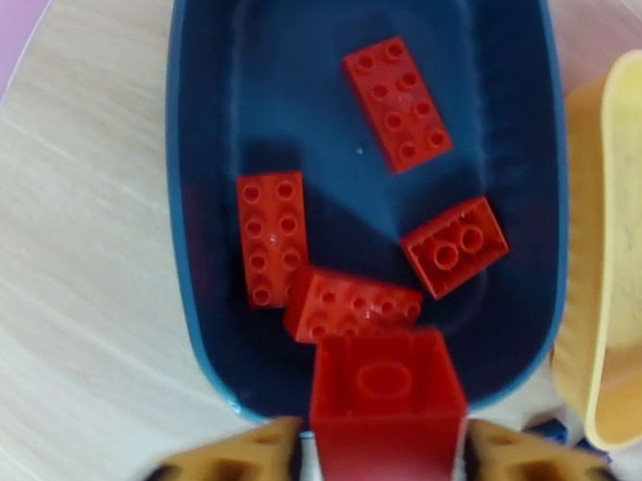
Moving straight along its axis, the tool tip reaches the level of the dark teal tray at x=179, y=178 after 2.8 inches.
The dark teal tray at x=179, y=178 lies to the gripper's left.
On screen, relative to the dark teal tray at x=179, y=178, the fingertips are lower.
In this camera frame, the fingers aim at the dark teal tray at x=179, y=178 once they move up.
